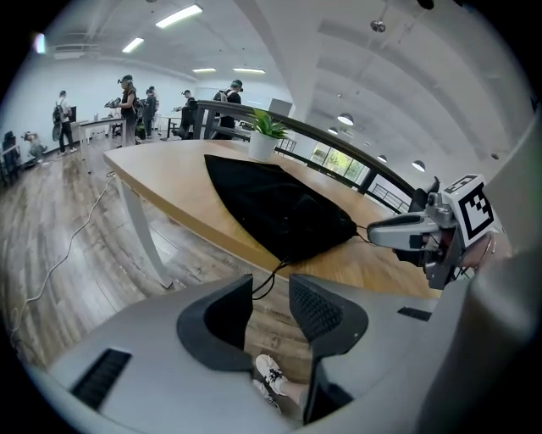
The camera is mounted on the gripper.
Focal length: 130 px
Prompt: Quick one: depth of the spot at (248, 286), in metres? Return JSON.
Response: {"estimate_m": 0.095}

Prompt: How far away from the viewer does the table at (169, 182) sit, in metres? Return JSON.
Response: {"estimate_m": 0.169}

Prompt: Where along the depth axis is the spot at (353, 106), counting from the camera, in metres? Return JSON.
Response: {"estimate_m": 3.253}

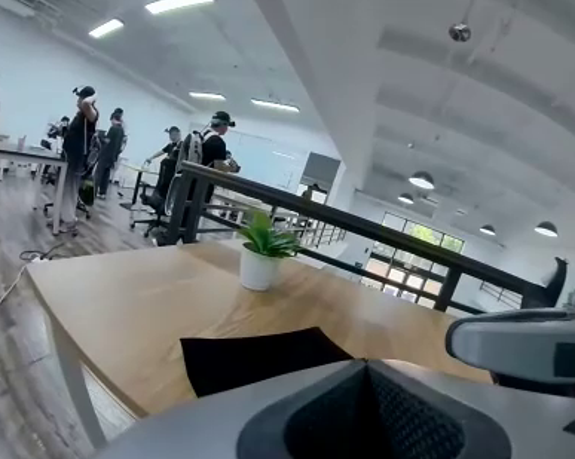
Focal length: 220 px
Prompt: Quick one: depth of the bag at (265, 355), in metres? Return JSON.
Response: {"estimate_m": 0.312}

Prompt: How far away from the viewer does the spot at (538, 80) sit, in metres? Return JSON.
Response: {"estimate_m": 1.463}

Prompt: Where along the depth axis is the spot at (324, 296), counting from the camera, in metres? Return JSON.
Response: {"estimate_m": 0.643}

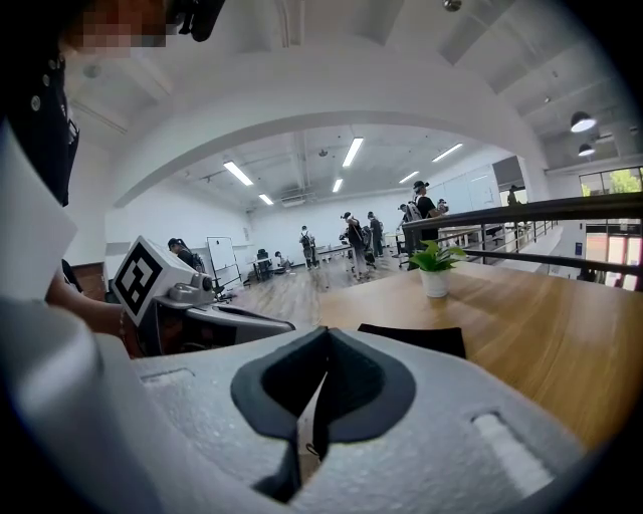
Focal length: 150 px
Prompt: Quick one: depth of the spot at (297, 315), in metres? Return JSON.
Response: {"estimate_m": 2.169}

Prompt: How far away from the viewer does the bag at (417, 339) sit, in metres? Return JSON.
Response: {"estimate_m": 0.274}

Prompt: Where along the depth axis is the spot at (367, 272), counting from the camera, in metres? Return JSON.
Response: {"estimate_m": 3.323}

